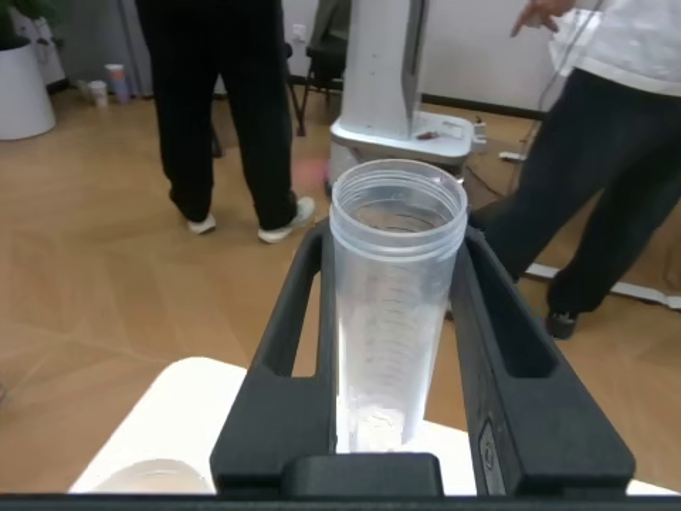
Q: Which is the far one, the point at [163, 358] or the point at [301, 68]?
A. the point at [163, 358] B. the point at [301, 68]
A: B.
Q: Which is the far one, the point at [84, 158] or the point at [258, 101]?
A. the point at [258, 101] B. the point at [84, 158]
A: B.
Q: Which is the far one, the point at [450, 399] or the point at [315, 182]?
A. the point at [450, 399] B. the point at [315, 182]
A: B.
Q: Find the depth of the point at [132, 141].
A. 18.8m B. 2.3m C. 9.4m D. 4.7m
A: B.
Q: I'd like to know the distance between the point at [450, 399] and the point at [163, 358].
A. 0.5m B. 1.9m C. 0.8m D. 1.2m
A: C.
